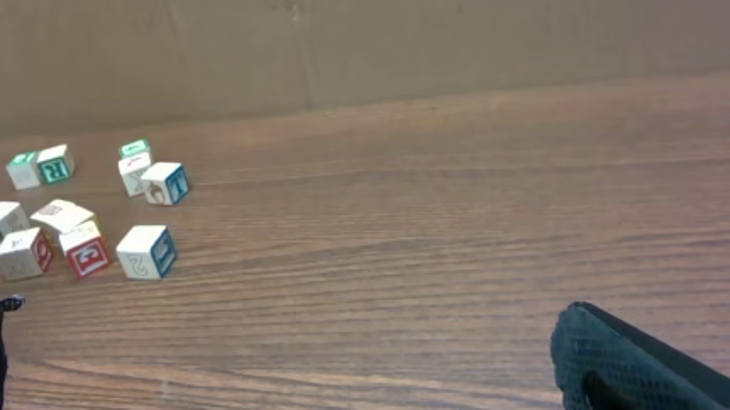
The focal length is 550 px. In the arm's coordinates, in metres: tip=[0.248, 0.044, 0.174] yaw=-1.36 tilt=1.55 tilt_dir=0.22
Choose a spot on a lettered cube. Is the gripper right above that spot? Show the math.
Lettered cube: at (166, 187)
Going straight down, the gripper lands: below the image
Offset right in the image ≈ -0.156 m
Offset up in the image ≈ 0.363 m
Image right, in the arm's axes = (cos(yaw), sin(yaw)) = (cos(-1.36), sin(-1.36)) = (0.209, -0.978)
Image up, in the arm's axes = (-sin(yaw), cos(yaw)) = (0.978, 0.209)
Move = offset right × image right + offset up × image up = -0.156 × (0.209, -0.978) + 0.363 × (0.978, 0.209) = (0.322, 0.228) m
Target = tip + move = (0.248, 0.044) + (0.322, 0.228) = (0.570, 0.272) m
Distance to move = √(0.322² + 0.228²) = 0.395 m
Lined up (within 0.02 m)? 0.395 ≥ 0.02, so no
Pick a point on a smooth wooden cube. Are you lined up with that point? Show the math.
Smooth wooden cube: at (22, 254)
Going straight down, the gripper lands: below the image
Offset right in the image ≈ -0.263 m
Offset up in the image ≈ 0.287 m
Image right, in the arm's axes = (cos(yaw), sin(yaw)) = (cos(-1.36), sin(-1.36)) = (0.209, -0.978)
Image up, in the arm's axes = (-sin(yaw), cos(yaw)) = (0.978, 0.209)
Move = offset right × image right + offset up × image up = -0.263 × (0.209, -0.978) + 0.287 × (0.978, 0.209) = (0.226, 0.317) m
Target = tip + move = (0.248, 0.044) + (0.226, 0.317) = (0.474, 0.361) m
Distance to move = √(0.226² + 0.317²) = 0.389 m
Lined up (within 0.02 m)? 0.389 ≥ 0.02, so no
